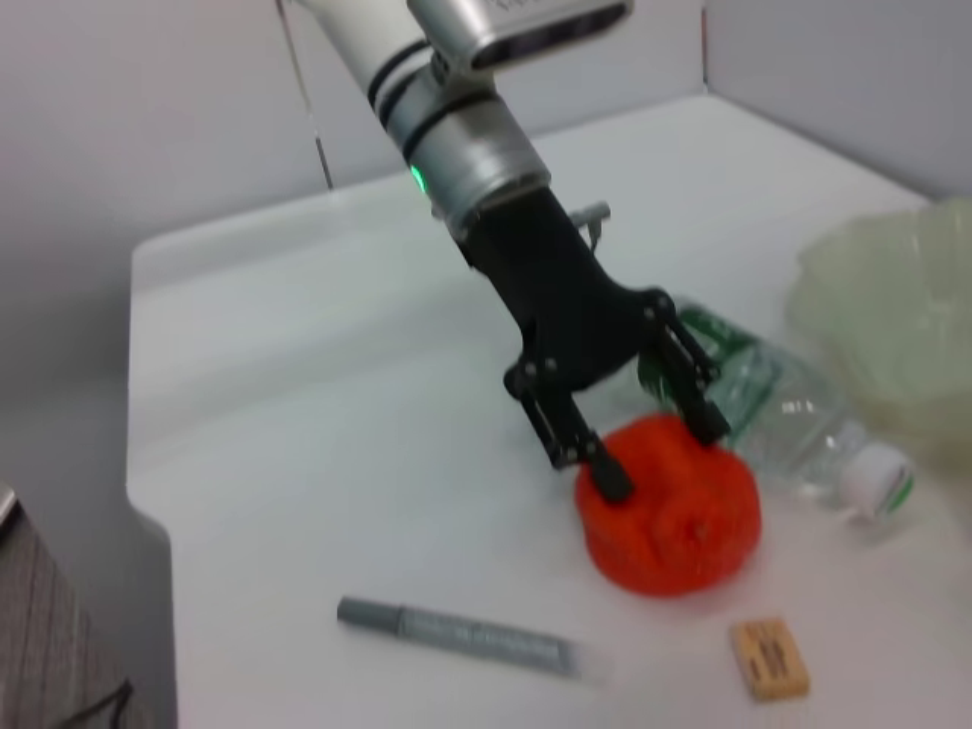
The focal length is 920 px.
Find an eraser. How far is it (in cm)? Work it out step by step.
Position in the image: (764, 646)
Endpoints: (756, 622), (784, 697)
Apparent size = √((784 - 756)² + (697 - 622)²) = 80 px
Physical size ≈ 3.2 cm
Distance from the camera = focal length · physical size / apparent size = 920 · 3.2 / 80 = 36.8 cm
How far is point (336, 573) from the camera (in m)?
0.467
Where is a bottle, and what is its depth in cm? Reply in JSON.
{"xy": [798, 433], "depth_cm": 49.3}
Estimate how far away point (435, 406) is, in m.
0.575
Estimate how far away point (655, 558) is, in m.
0.402
